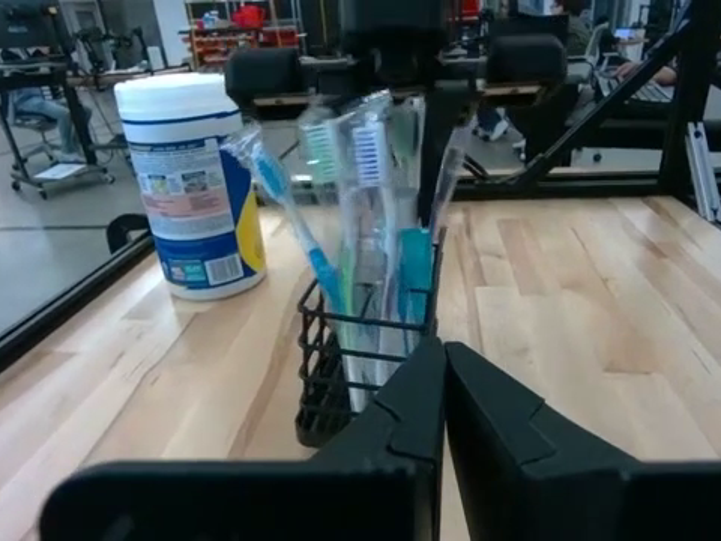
- the spot at [403, 80] distance from viewpoint (metres): 0.27
- the caddy @ [367, 353] z-depth (metres): 0.27
- further back: the spot at [484, 271] or the spot at [29, 89]: spot at [29, 89]
- the spot at [117, 167] range from camera (metres): 3.74
- the spot at [670, 308] observed depth (metres): 0.43
- viewer distance to the spot at [550, 260] (metres): 0.53
